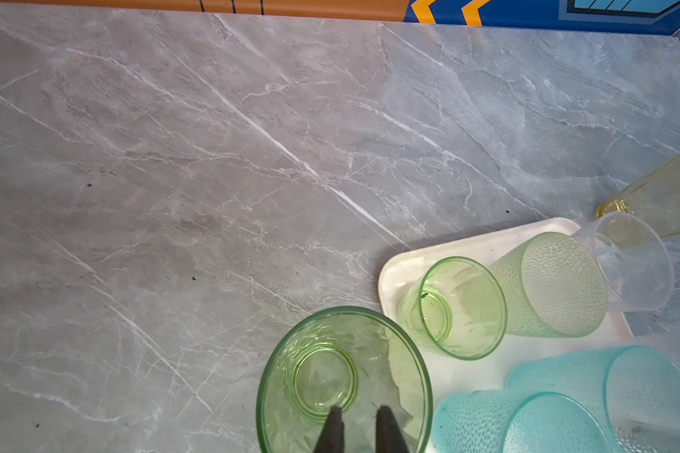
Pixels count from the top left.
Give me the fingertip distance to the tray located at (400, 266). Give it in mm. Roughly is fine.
Roughly 225 mm.
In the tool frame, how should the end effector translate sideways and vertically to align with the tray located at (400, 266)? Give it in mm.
Right 43 mm, down 66 mm.
